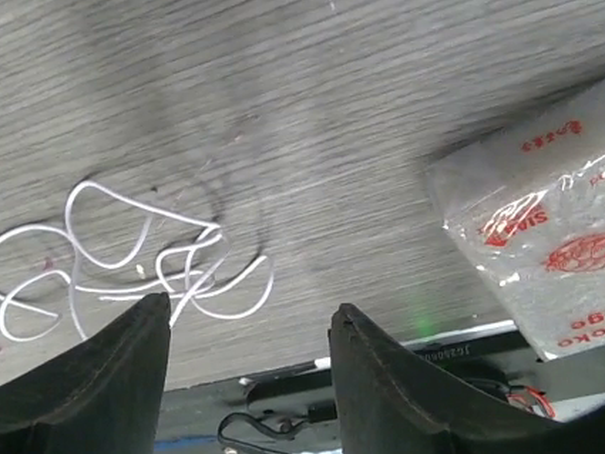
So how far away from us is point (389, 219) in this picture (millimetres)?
roughly 209mm
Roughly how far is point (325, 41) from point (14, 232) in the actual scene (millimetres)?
roughly 126mm
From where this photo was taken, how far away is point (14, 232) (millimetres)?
roughly 191mm
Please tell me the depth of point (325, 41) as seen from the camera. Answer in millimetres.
roughly 154mm
